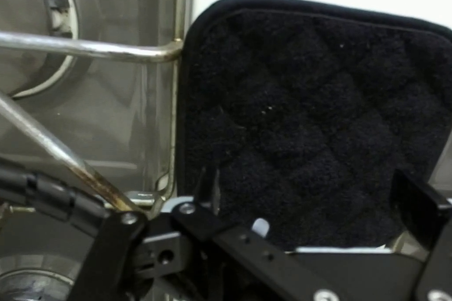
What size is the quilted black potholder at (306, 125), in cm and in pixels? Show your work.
Real span: about 16.5 cm
Endpoints: (178, 105), (442, 148)
Span in the image = sqrt((442 - 178)^2 + (148 - 105)^2) = 267 px
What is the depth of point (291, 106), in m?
0.183
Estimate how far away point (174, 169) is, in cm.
20.7
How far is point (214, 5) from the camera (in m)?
0.157
